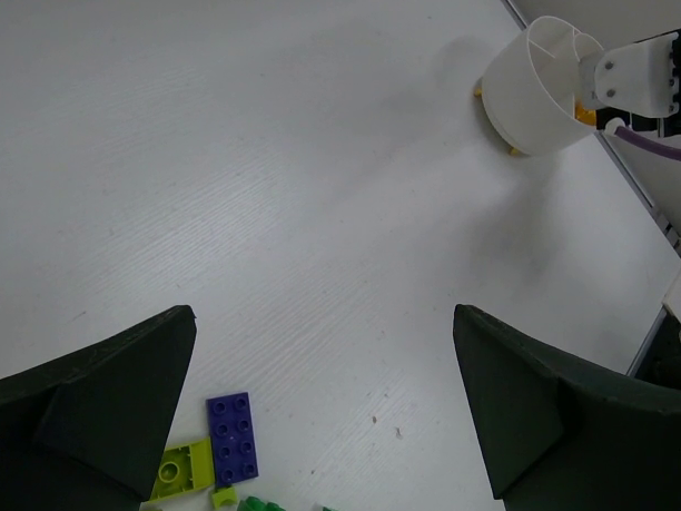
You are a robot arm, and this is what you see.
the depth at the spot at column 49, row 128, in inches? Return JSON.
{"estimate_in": 13.3}
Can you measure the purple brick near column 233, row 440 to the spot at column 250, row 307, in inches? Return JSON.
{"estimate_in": 4.1}
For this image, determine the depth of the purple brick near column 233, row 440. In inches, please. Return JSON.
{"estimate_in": 12.6}
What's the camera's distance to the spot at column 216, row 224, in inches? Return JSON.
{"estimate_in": 14.7}
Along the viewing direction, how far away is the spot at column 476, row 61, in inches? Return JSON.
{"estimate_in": 23.2}
